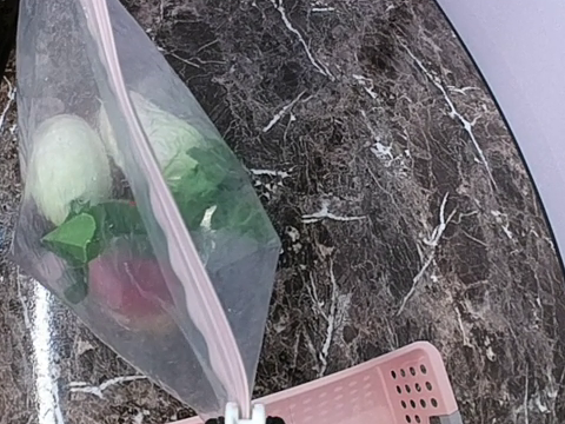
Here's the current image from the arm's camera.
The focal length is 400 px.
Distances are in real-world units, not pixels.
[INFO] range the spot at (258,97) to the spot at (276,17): 0.166 m
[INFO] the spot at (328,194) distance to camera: 0.423 m
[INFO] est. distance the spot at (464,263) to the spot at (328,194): 0.175 m
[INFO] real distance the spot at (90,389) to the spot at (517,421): 0.443 m
